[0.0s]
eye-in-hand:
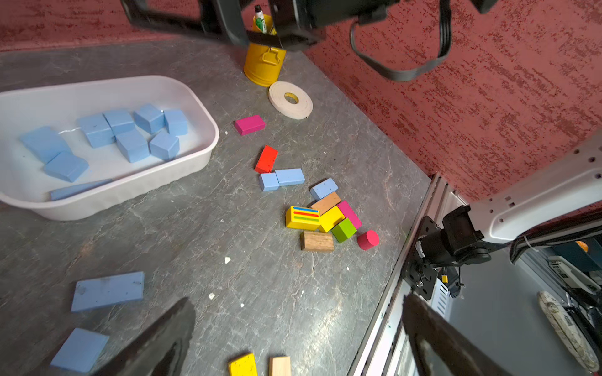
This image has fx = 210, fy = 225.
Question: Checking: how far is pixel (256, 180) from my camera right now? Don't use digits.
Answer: forty-one centimetres

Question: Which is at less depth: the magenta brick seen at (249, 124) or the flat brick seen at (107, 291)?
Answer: the flat brick

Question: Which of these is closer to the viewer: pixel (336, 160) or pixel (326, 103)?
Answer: pixel (336, 160)

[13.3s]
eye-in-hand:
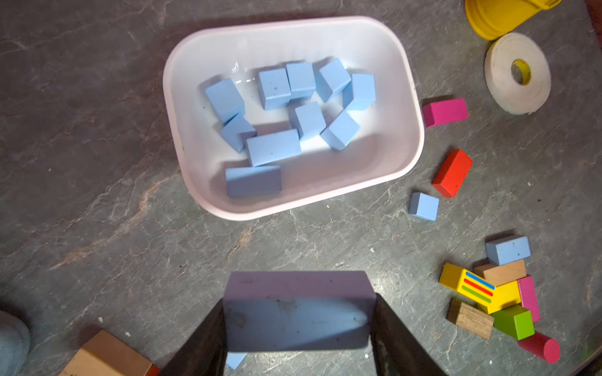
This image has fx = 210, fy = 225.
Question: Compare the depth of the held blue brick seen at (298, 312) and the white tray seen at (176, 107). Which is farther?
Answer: the white tray

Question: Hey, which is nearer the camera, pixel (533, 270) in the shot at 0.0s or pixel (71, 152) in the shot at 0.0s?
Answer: pixel (71, 152) in the shot at 0.0s

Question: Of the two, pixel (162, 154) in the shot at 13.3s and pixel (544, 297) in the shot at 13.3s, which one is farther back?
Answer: pixel (544, 297) in the shot at 13.3s

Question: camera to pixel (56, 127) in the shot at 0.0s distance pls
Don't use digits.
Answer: thirty centimetres

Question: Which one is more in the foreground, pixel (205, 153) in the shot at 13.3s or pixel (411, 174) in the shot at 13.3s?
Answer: pixel (205, 153) in the shot at 13.3s

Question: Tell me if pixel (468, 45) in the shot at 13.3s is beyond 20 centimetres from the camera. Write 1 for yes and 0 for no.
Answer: 1

